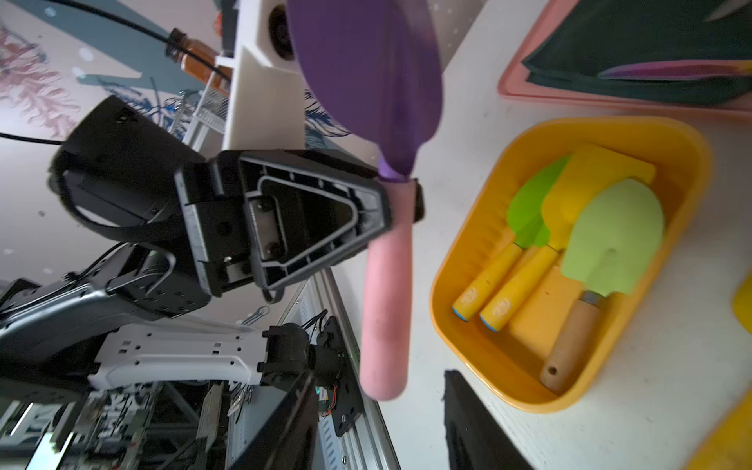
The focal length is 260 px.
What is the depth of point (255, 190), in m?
0.117
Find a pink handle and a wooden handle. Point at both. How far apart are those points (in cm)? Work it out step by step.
Pink handle: at (387, 296), depth ~ 10.7 cm
Wooden handle: at (562, 364), depth ~ 22.9 cm
Difference across the image ~ 17.8 cm
Depth difference = 22.9 - 10.7 = 12.2 cm
Straight-line distance = sqrt(difference across the image**2 + depth difference**2) = sqrt(17.8**2 + 12.2**2) = 21.6 cm
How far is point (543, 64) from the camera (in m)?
0.371
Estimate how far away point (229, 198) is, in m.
0.120
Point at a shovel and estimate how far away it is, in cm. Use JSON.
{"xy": [617, 232], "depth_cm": 23.3}
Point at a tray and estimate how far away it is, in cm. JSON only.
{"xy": [505, 356], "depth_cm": 27.8}
